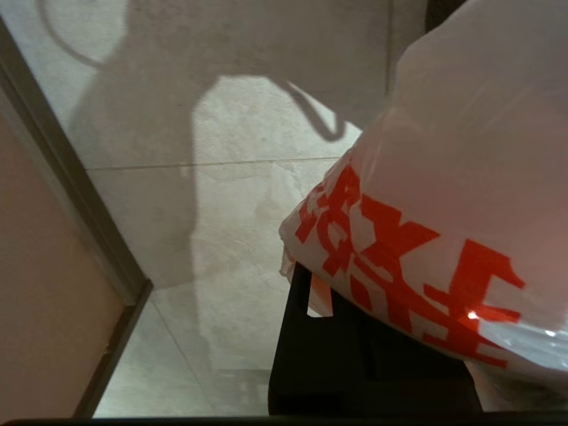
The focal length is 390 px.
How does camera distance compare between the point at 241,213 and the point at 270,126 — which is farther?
the point at 241,213

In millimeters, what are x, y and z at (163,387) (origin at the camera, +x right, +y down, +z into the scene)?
(-222, 322, 717)

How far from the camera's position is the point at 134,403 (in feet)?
2.55

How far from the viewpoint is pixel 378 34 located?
290 mm

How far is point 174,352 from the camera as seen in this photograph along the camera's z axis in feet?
2.08

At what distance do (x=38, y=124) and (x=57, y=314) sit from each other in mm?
182

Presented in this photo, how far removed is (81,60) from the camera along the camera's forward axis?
1.091 ft

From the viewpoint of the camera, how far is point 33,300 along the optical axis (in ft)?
1.18

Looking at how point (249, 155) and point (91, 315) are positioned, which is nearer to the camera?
point (249, 155)

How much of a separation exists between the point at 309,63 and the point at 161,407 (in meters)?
0.74

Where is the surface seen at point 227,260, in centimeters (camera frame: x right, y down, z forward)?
(-6.9, 5.7, 47.6)

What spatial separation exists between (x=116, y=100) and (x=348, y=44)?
210 millimetres

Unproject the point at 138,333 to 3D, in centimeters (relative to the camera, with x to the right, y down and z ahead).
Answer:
(-22.4, 18.6, 60.6)

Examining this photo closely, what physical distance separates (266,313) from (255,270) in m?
0.09

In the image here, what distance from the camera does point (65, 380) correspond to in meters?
0.40

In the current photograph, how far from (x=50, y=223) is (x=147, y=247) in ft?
0.40

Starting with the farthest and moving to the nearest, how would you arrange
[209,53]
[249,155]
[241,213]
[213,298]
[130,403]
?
[130,403] → [213,298] → [241,213] → [249,155] → [209,53]

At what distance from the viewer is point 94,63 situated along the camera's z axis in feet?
1.09

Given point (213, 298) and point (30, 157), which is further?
point (213, 298)

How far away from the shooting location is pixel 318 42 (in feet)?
0.98

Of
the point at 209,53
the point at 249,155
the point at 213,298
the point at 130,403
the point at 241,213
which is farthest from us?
the point at 130,403

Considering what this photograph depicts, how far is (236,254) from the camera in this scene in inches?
18.42

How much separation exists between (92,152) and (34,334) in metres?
0.18
